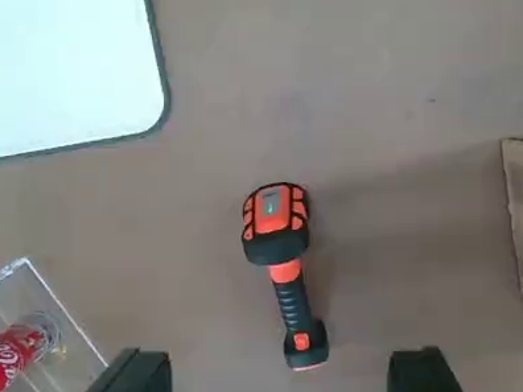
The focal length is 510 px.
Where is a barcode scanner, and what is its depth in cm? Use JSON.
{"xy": [275, 238], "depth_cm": 49.9}
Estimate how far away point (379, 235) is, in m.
0.59
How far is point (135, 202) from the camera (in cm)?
59.8
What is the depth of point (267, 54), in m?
0.56
